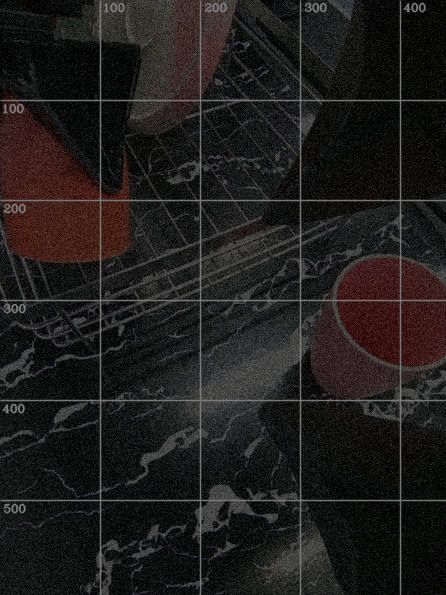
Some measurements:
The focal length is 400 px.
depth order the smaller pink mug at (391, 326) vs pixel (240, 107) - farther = Pixel (240, 107)
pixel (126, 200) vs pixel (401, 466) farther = Pixel (126, 200)
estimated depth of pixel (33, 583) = 24.5 cm
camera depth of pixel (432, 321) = 25.7 cm
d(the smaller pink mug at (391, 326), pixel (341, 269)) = 9.3 cm
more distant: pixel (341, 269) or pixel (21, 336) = Pixel (341, 269)
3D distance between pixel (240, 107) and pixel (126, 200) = 28.7 cm
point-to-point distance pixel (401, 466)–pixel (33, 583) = 26.7 cm
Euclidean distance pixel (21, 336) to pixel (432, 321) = 30.9 cm
